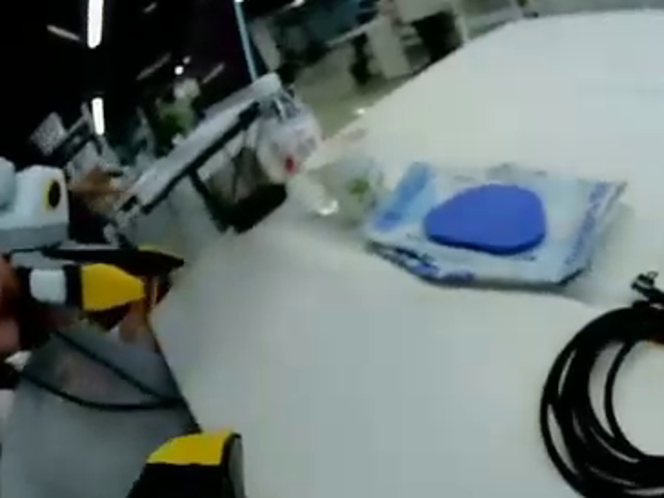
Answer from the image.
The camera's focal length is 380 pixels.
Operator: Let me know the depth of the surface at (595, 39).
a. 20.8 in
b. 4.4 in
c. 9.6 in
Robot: a
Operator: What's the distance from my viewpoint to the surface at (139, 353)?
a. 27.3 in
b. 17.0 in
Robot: b
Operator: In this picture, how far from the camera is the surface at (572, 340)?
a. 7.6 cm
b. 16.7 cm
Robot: b
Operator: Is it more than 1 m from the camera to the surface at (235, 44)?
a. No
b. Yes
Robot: a
